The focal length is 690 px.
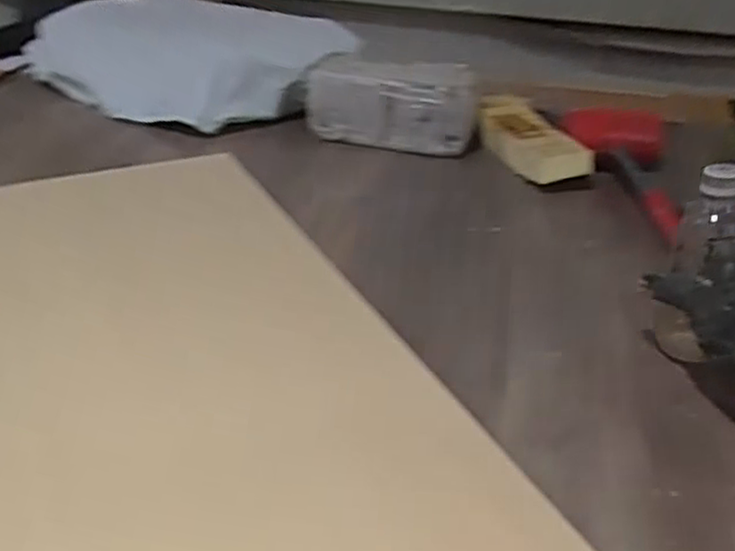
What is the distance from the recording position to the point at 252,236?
2.496 feet

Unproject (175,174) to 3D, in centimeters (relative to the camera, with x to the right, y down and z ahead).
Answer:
(-23.4, -12.3, 84.4)

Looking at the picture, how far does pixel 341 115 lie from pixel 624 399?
0.592 metres

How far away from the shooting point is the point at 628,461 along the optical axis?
1.669 ft

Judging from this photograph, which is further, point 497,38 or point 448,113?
point 497,38

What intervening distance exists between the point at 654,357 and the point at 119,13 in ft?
3.437

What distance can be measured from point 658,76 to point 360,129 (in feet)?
2.107

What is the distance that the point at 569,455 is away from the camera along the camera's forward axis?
0.507 m

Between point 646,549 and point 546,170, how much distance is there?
537mm

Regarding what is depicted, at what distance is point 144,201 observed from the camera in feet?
2.610

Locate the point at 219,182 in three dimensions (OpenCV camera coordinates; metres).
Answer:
(-0.179, -0.112, 0.836)

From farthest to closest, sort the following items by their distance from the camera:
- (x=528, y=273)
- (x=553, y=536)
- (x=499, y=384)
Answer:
(x=528, y=273)
(x=499, y=384)
(x=553, y=536)

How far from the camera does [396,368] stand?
0.582 m

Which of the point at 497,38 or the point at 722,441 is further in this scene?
the point at 497,38

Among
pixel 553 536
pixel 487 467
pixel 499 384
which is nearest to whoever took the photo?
pixel 553 536

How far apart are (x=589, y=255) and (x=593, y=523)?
0.376m

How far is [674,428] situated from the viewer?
0.541 meters

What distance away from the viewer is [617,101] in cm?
130.4

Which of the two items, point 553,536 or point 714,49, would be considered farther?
point 714,49

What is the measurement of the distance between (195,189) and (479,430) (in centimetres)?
47.3

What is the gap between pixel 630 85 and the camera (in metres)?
1.294

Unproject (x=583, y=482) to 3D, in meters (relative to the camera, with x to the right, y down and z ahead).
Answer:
(0.154, 0.147, 0.481)

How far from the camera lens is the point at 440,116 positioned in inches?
37.47
